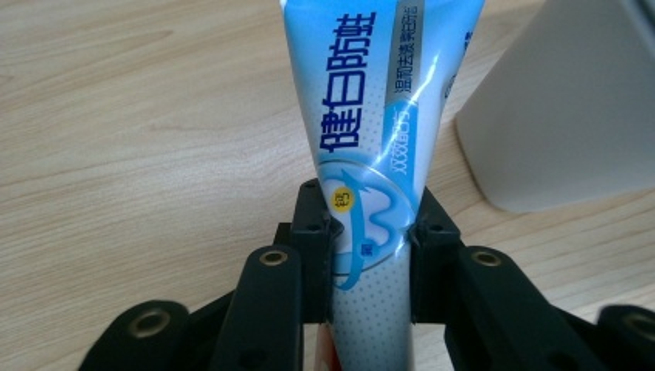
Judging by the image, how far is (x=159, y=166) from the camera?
0.181m

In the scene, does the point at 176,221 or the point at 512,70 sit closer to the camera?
the point at 512,70

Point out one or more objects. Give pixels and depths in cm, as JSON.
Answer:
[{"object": "wooden table", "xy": [141, 130], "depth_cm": 18.5}]

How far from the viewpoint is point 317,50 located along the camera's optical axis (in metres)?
0.078

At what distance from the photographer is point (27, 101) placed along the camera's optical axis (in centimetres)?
18.7

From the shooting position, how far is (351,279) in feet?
0.271

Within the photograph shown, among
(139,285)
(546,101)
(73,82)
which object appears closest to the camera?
(546,101)

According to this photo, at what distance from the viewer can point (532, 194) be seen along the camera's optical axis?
0.470 ft

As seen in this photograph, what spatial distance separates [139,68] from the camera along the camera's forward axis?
0.637ft

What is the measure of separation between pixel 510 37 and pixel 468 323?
0.656 ft

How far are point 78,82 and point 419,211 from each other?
0.207 metres

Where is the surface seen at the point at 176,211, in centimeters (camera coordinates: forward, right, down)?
(17.6, -7.9, 1.3)

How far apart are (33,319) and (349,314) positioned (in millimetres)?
171

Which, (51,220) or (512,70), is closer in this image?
(512,70)

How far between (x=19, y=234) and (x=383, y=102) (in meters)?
0.200

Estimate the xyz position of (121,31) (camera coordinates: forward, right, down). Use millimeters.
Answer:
(199, -124, -93)

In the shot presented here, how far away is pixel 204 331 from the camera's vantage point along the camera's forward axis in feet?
0.213

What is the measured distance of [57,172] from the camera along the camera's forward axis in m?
0.179
